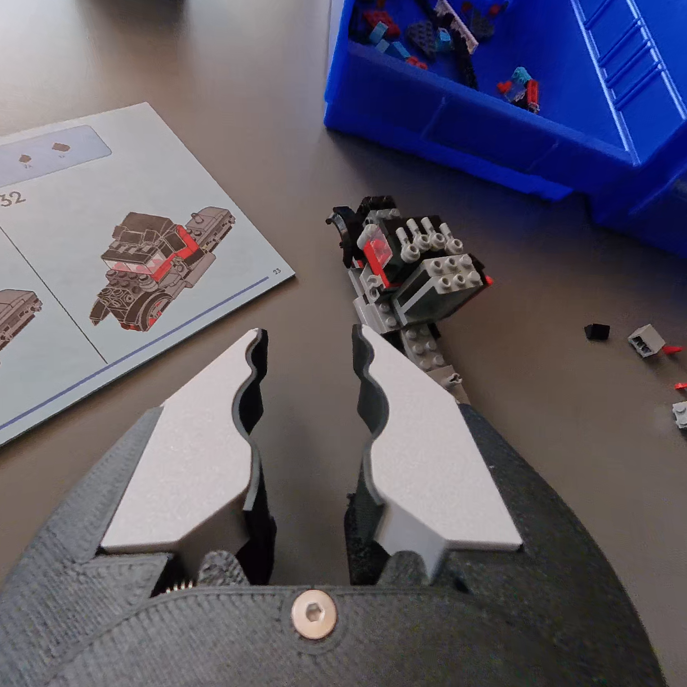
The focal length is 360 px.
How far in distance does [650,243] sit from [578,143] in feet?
0.448

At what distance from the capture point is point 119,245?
158 mm

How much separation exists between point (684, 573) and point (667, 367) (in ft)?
0.435

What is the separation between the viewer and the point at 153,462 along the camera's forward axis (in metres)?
0.073

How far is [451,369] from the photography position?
6.88 inches

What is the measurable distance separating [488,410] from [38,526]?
0.654 ft

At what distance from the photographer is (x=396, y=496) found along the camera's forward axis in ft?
0.228

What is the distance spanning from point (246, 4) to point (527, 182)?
0.233 metres

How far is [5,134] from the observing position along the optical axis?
16.1cm

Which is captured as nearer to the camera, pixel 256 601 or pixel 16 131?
pixel 256 601

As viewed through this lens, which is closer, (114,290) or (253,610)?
(253,610)

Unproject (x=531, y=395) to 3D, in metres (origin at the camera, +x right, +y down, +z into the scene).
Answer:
(0.104, 0.031, 0.212)

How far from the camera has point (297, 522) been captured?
0.138 meters

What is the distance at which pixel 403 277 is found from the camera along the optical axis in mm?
164

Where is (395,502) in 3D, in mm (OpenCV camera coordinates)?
(10, 31, 68)

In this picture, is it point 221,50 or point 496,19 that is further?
point 496,19

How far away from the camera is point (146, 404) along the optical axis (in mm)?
135
